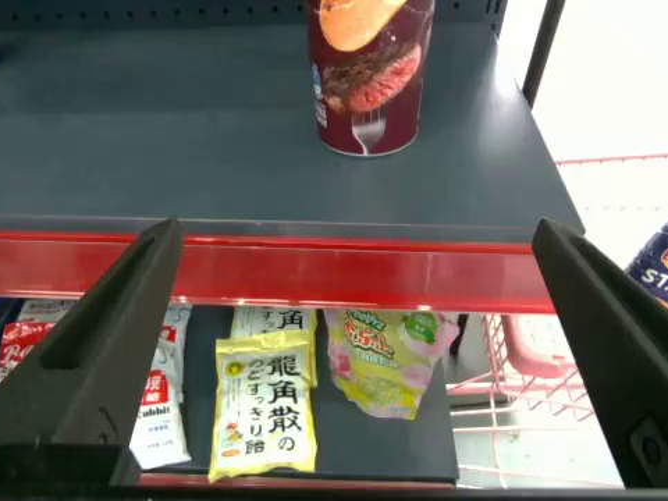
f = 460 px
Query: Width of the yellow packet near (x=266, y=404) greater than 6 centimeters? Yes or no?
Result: yes
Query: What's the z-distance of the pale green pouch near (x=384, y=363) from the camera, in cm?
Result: ~51.1 centimeters
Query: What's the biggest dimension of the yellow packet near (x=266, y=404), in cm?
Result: ~17.6 centimeters
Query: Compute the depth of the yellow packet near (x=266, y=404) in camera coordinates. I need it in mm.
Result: ~571 millimeters
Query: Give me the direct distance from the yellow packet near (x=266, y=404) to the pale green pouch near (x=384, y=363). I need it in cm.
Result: ~16.5 centimeters
